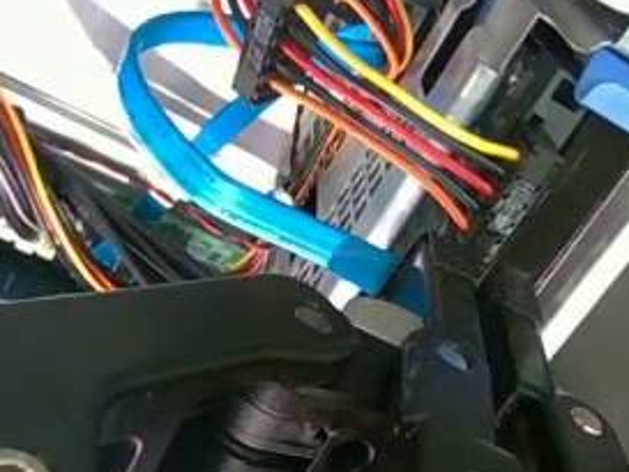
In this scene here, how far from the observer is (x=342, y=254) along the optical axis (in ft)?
0.54

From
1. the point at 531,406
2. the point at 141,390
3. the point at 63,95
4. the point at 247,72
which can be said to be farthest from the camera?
the point at 63,95

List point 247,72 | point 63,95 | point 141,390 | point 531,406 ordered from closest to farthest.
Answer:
point 141,390 < point 531,406 < point 247,72 < point 63,95

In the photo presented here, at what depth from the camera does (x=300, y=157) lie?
0.26 meters

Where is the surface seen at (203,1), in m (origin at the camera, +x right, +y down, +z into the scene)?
(-0.034, -0.074, 0.305)

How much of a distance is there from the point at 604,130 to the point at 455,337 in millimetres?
58

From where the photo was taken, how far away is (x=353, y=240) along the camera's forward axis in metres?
0.17

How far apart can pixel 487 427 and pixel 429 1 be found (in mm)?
62

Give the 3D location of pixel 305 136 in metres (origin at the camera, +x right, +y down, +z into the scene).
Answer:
(-0.002, -0.028, 0.267)

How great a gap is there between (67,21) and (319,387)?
9.02 inches

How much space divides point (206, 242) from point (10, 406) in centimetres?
20.6

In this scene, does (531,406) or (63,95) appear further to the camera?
(63,95)

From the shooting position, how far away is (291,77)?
0.533 ft

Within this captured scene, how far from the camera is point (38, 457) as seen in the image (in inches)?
3.05

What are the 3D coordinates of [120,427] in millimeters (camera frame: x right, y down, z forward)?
(-19, 19, 91)

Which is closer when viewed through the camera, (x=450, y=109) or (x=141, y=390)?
(x=141, y=390)

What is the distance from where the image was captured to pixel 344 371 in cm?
11.4

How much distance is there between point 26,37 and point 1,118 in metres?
0.07

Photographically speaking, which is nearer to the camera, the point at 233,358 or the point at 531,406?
the point at 233,358

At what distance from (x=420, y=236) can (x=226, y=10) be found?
0.176 feet

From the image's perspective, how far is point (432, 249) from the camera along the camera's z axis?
0.15m

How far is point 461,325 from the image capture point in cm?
12.9

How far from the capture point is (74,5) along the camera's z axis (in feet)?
1.01
